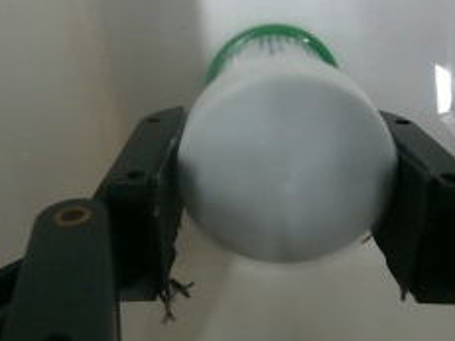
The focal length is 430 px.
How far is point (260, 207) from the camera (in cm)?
8.1
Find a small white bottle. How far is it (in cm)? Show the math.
Pixel: (286, 150)
Edge pixels: (197, 222), (357, 86)
Size in the image = sqrt((357 - 197)^2 + (222 - 86)^2) = 210 px
Physical size: about 3.9 cm
Depth = focal length * physical size / size in the image = 430 * 3.9 / 210 = 8.0 cm
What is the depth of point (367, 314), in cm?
17.1
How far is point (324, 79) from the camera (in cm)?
7.5
